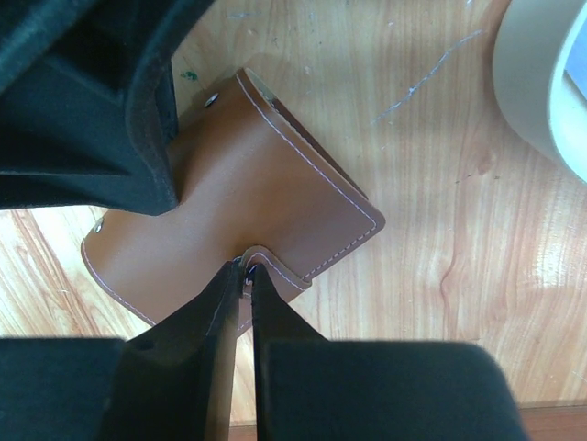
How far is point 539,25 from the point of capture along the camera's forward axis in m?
0.105

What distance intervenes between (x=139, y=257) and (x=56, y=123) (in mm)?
80

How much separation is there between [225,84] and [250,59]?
0.49 inches

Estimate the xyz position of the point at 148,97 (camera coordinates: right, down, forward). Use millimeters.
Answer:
(-23, -19, 60)

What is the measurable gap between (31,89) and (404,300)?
173mm

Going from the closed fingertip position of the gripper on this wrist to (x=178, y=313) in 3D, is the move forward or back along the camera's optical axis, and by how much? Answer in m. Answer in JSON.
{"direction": "back", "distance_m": 0.056}

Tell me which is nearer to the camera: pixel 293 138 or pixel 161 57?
pixel 161 57

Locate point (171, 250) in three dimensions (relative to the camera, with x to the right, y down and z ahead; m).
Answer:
(-0.047, 0.012, 0.149)

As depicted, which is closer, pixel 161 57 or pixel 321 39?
pixel 161 57

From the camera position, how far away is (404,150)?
0.510 feet

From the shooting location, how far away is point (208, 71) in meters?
0.138

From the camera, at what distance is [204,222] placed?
0.143 m

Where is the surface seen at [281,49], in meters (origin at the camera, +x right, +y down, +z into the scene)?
(-0.004, -0.059, 0.136)

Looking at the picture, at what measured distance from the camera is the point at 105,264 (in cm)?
15.5

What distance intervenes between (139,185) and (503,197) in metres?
0.141

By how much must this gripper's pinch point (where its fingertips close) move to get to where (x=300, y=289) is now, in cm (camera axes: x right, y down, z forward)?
(2.1, 0.9, 1.0)

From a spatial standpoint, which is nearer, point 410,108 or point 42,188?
point 42,188

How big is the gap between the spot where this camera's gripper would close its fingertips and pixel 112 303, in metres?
0.090

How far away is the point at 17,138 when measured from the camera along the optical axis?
8.1 centimetres

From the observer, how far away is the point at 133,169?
0.342 ft

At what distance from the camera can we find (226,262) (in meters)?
0.142

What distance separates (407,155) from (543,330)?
0.400 feet

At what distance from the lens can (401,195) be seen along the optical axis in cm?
16.5

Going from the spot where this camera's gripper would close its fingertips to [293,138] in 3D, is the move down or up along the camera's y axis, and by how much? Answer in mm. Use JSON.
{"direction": "up", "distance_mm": 45}

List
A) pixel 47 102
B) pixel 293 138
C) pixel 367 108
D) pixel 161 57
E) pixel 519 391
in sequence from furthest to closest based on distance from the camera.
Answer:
pixel 519 391
pixel 367 108
pixel 293 138
pixel 47 102
pixel 161 57

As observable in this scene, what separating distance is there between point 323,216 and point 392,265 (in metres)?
0.059

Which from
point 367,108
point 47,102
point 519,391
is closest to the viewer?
point 47,102
